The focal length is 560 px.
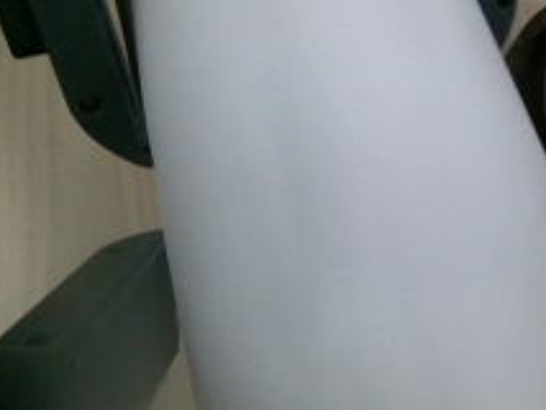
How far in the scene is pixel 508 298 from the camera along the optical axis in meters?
0.06

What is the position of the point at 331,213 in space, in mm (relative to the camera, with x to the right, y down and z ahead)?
(7, 1, 62)

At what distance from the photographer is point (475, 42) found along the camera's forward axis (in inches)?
2.78

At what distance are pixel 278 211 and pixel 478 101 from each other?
0.093 feet

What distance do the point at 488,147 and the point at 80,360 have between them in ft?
0.17

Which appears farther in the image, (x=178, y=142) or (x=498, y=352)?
(x=178, y=142)

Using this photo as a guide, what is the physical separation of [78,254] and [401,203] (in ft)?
0.39

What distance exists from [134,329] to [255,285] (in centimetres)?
2.1

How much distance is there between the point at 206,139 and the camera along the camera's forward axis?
6.9cm

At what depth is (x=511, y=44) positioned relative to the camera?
0.19 m

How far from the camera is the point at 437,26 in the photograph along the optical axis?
0.07 m

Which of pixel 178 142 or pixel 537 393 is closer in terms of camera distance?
pixel 537 393

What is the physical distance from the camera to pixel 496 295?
0.193ft

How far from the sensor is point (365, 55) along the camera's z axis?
6.5 cm

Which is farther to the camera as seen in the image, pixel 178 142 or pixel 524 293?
pixel 178 142

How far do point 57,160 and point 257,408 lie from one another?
129mm

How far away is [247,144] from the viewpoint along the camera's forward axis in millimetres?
66

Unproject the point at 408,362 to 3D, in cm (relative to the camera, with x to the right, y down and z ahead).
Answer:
(1.4, 1.7, 5.7)

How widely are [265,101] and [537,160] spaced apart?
0.04m

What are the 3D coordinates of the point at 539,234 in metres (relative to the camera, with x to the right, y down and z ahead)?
(0.032, 0.004, 0.063)

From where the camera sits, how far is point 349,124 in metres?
0.06
